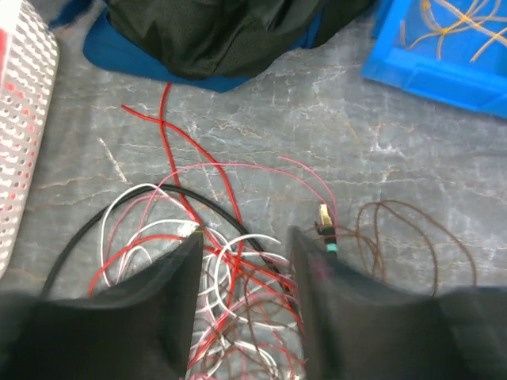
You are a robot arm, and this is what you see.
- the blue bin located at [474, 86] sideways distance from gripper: right: 0.19 meters
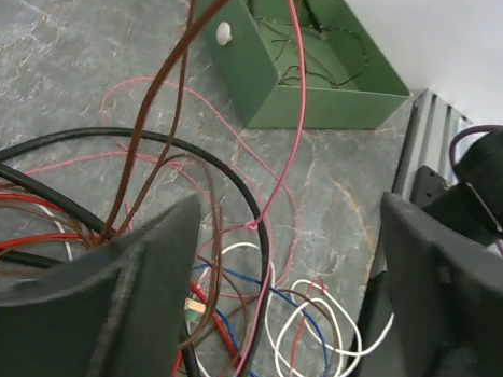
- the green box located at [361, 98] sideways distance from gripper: right: 0.07 meters
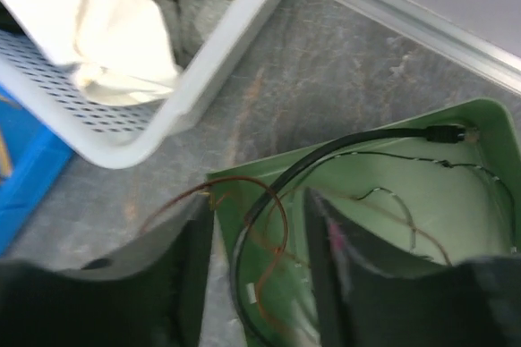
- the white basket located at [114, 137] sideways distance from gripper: left: 0.10 meters
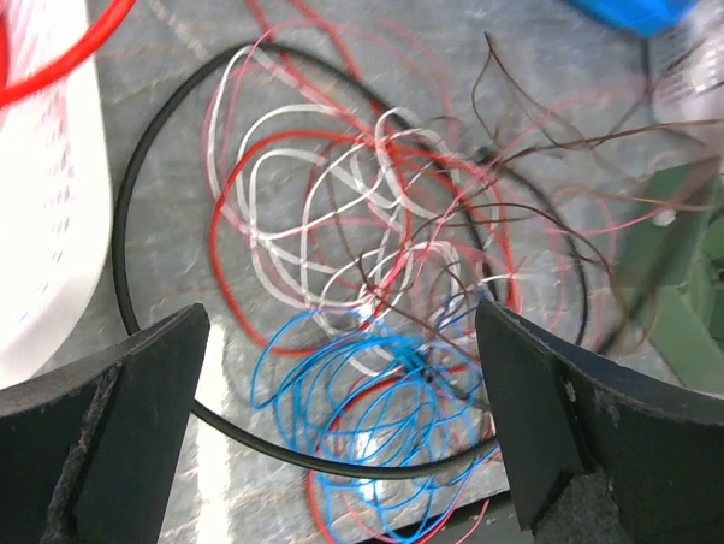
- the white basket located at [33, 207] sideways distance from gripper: left: 0.14 meters
